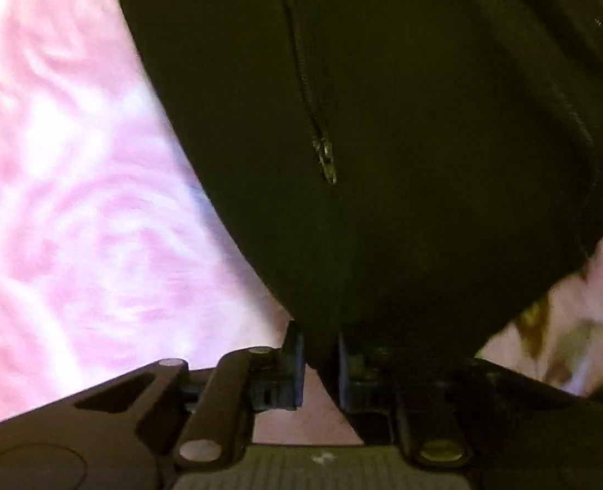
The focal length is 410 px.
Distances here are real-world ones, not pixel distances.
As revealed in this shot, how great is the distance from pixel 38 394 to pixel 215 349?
0.315 ft

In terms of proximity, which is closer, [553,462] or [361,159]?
[553,462]

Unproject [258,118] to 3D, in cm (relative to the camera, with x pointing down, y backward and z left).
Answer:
(-5.2, -16.6, 1.8)

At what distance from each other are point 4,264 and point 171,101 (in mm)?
114

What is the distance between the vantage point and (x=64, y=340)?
0.543 feet

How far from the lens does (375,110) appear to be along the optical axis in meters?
0.17

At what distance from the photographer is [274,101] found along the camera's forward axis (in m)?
0.17

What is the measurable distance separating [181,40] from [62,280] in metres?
0.12

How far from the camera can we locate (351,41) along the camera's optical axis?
17.3 cm

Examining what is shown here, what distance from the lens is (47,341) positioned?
0.540 ft

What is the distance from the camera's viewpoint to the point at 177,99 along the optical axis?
0.17m

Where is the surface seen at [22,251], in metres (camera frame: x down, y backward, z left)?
(0.003, -0.166, 0.134)

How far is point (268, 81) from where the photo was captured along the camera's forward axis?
0.545ft

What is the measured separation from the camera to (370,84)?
0.565ft

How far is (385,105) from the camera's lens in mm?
172

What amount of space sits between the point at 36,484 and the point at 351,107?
16.8 cm

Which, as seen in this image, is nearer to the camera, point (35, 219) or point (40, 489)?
point (40, 489)

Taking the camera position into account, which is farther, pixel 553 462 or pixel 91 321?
pixel 91 321

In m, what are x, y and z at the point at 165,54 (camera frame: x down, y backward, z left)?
(-0.086, -0.168, 0.063)

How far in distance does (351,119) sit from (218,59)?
6.4 cm

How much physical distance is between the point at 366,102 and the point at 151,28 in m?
0.11
